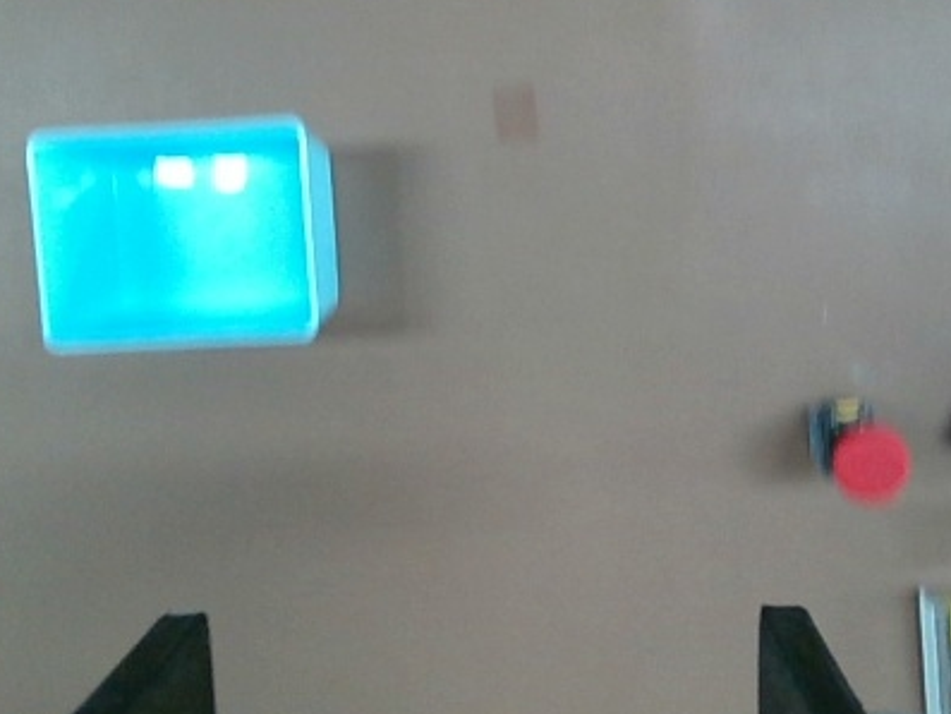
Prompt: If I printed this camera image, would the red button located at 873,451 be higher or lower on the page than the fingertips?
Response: higher

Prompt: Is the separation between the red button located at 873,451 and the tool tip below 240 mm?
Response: no

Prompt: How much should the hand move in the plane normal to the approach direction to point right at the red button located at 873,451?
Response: 173 mm right / 50 mm down

